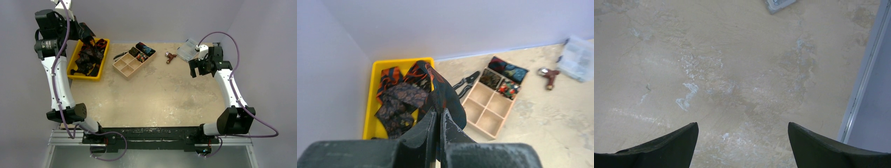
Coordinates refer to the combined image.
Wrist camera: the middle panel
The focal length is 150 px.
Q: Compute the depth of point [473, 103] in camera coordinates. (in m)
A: About 0.585 m from the camera.
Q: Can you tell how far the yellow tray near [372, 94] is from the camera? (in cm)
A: It's 55.0 cm away.
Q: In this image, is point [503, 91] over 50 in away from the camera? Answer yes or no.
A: no
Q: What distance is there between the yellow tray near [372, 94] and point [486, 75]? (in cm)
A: roughly 43.0 cm
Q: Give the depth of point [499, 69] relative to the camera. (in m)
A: 0.583 m, roughly.
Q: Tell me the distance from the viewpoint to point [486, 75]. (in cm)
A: That's 57.2 cm.
